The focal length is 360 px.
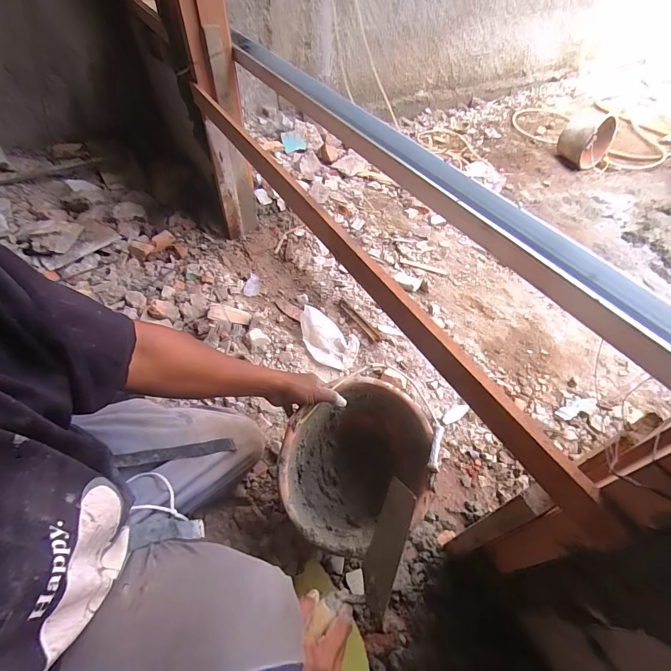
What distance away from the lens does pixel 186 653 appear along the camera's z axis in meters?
0.270

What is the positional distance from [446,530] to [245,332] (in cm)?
68.2

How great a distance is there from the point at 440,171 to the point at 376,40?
191.8 cm

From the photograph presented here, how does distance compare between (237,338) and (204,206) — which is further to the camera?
(204,206)

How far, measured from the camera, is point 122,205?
123.6 centimetres

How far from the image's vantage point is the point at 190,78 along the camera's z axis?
0.950 meters

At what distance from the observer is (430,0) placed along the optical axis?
1782 mm

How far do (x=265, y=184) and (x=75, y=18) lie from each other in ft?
2.688

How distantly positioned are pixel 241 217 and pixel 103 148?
74.8cm

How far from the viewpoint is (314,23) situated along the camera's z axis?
167.3cm

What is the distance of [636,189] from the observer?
185.7cm

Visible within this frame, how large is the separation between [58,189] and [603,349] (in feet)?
6.344

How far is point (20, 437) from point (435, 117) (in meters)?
2.743

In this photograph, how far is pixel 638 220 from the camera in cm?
169.9

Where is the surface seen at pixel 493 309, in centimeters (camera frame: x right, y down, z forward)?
(49.4, -8.0, 113.0)

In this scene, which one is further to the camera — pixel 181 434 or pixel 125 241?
pixel 125 241

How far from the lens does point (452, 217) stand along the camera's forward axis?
521 mm

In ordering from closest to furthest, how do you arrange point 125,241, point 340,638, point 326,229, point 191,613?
point 191,613
point 340,638
point 326,229
point 125,241

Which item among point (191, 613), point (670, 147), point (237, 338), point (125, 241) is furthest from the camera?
point (670, 147)

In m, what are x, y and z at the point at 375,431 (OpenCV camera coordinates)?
(0.086, 0.206, 0.776)

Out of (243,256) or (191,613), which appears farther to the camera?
(243,256)

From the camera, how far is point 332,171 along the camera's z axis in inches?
63.24

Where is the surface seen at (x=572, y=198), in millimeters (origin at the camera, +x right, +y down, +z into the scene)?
(1208, -700, 1844)
